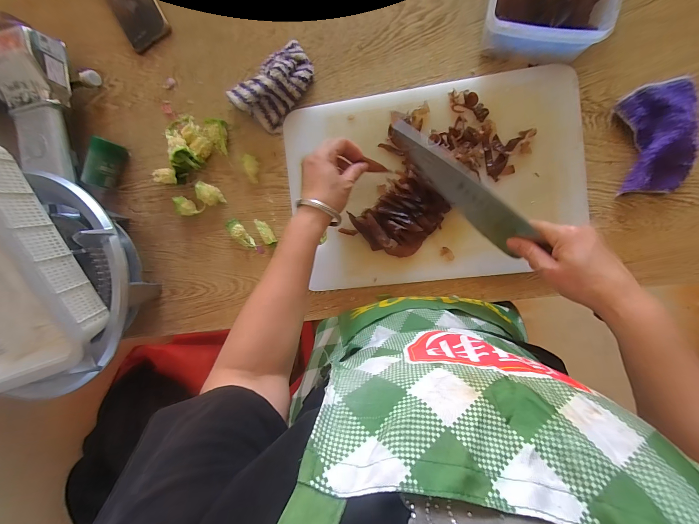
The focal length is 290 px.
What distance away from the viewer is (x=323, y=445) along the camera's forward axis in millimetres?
158

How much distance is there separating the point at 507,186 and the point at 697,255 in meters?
0.28

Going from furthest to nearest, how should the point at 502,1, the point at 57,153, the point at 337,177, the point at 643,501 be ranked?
1. the point at 57,153
2. the point at 502,1
3. the point at 337,177
4. the point at 643,501

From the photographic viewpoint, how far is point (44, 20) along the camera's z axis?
0.52m

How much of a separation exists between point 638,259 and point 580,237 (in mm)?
247

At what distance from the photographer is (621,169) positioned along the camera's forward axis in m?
0.42

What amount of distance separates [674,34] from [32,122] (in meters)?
0.98

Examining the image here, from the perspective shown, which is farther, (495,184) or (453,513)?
(495,184)

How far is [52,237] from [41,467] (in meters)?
0.50

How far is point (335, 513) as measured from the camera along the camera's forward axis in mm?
134

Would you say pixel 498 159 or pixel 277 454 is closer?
pixel 277 454

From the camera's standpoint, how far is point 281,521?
5.12 inches

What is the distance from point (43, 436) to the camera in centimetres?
55.1

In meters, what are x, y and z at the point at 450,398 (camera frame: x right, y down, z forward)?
(0.061, 0.081, 0.176)

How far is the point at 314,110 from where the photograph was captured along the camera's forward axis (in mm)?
463

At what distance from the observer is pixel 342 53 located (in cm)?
47.1

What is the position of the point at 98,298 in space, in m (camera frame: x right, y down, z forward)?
(-0.370, 0.053, 0.433)

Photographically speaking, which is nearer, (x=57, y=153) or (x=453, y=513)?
(x=453, y=513)

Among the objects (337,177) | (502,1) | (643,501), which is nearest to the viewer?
(643,501)

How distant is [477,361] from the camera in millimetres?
221

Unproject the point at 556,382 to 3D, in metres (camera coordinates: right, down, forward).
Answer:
(0.136, 0.079, 0.193)

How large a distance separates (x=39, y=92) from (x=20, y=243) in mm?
300

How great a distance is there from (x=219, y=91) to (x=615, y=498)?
2.119ft
